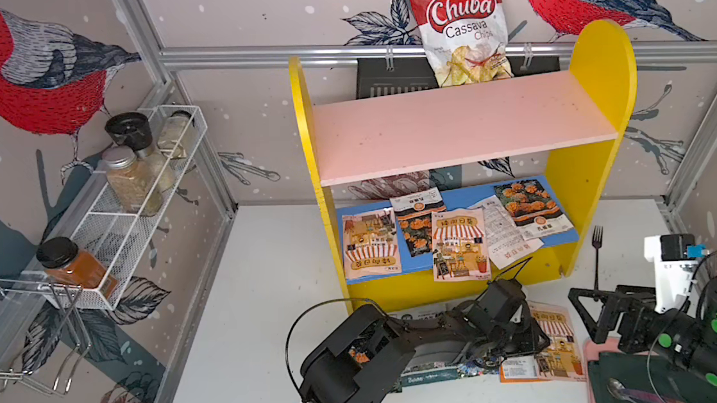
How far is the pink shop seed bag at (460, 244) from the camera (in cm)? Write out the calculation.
True size ≈ 11.2 cm
Endpoints: (433, 248), (487, 241)
Size in the image = √((487 - 433)² + (248 - 241)²) = 54 px
Focal length ≈ 470 px
Distance = focal length × true size / size in the image = 470 × 11.2 / 54 = 97.5 cm
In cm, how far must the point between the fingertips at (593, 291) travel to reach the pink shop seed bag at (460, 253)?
34.6
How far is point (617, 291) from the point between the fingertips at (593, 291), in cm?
4.7
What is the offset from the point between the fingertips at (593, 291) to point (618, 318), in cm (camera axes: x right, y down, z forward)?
-0.2, 2.3, -8.8
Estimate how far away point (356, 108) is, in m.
0.820
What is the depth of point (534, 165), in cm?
122.3
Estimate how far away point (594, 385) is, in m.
0.904
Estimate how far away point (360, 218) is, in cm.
101.0
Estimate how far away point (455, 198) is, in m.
1.042
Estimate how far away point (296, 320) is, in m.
0.547
